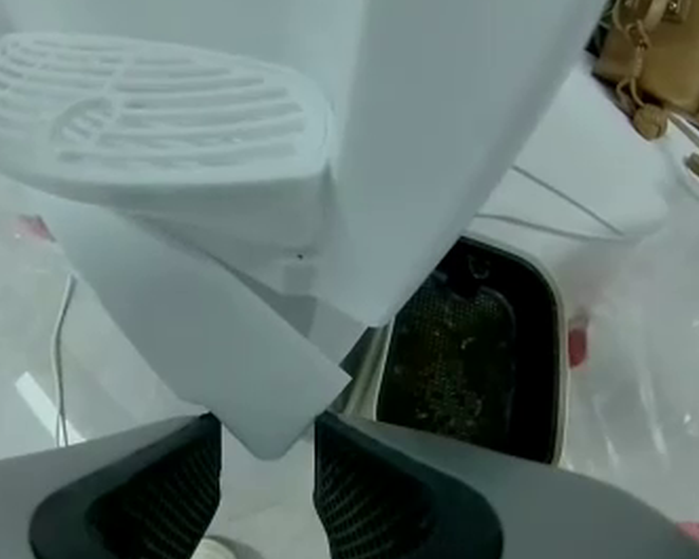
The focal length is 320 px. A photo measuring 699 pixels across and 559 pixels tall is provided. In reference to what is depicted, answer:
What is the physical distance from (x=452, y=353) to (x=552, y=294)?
13.3cm

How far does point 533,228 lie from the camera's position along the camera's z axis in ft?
1.282

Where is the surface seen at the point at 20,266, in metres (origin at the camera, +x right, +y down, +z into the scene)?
(-0.674, -0.018, 0.438)

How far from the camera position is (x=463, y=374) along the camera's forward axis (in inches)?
14.53

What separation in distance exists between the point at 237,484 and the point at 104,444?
0.410m

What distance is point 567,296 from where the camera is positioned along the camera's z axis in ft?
1.178

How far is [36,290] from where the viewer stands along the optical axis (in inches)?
16.97

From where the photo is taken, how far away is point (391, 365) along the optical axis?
365 millimetres

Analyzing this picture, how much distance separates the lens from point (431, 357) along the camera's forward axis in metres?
0.373

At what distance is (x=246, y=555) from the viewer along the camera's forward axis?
0.344m

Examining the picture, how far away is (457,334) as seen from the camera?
0.389 meters

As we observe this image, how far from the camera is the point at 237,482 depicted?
388mm

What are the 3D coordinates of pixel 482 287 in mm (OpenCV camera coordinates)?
(171, 12, 411)

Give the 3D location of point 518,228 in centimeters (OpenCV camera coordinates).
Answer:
(21.3, -6.0, 39.0)
